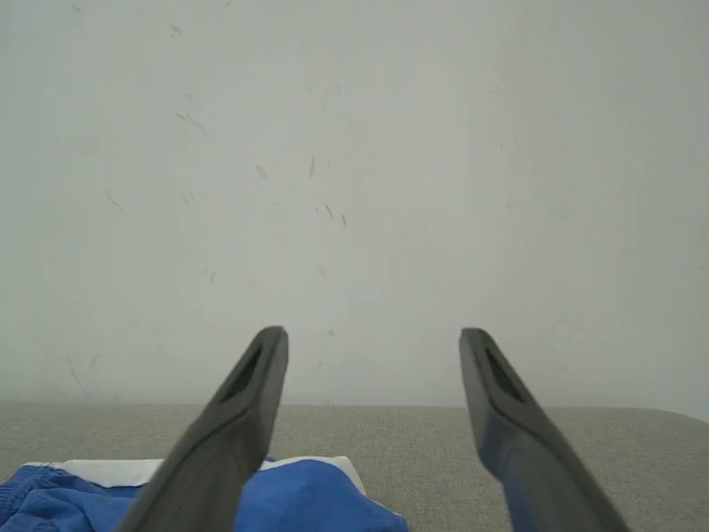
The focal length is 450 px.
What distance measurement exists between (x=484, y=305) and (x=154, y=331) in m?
0.447

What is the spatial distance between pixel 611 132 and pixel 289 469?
1.570 feet

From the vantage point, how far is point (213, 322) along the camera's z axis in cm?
61.8

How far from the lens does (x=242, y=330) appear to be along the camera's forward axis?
2.018ft

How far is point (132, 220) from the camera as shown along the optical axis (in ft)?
1.921

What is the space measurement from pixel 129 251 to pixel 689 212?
691mm

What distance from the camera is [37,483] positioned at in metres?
0.307

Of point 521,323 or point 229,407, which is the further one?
point 521,323

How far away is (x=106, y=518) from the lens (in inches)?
10.90

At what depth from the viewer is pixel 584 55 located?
0.479m

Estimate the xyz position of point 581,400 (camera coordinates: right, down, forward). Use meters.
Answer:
(0.304, 0.181, 0.586)

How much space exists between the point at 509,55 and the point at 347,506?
46.5cm

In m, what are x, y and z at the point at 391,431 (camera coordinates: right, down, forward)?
(0.035, 0.163, 0.437)

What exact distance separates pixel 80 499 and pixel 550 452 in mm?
328

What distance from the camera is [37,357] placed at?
668 millimetres

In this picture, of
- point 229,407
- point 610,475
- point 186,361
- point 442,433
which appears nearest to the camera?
point 229,407

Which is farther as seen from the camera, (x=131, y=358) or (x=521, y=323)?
(x=131, y=358)

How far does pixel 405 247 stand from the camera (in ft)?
1.825

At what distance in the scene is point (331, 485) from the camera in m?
0.279

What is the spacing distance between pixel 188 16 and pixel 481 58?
1.070 ft

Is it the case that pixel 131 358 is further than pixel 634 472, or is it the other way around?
pixel 131 358

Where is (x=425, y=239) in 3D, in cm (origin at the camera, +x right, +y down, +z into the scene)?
(8.6, -3.2, 55.0)

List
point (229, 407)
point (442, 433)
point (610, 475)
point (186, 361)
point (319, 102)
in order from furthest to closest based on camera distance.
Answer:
1. point (186, 361)
2. point (319, 102)
3. point (442, 433)
4. point (610, 475)
5. point (229, 407)
